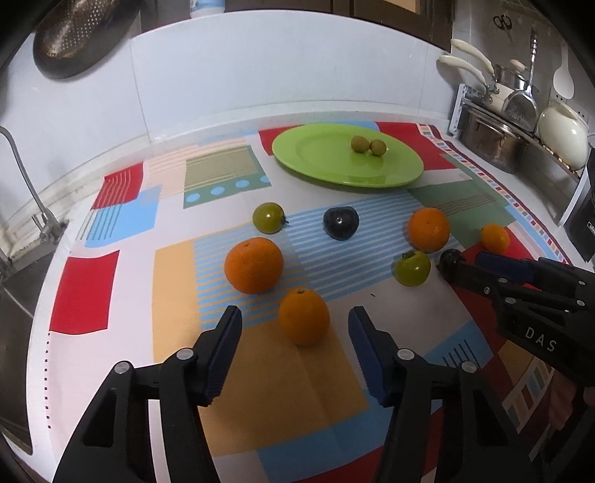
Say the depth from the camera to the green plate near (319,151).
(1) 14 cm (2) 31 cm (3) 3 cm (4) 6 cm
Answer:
(2)
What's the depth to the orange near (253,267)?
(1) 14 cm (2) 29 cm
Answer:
(1)
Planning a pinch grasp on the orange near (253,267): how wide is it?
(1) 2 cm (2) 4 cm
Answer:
(2)
